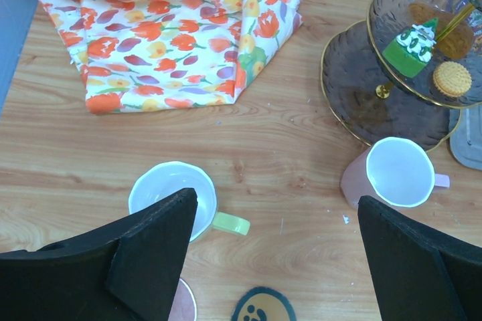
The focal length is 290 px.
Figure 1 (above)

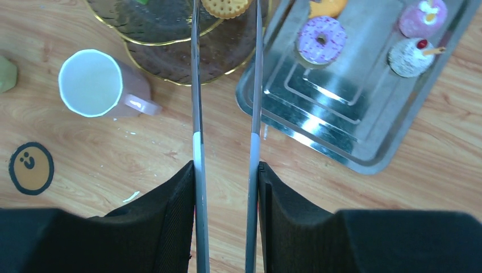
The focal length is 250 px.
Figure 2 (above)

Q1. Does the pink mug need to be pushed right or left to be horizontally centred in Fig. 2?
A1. Right.

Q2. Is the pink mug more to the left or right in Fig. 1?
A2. Right.

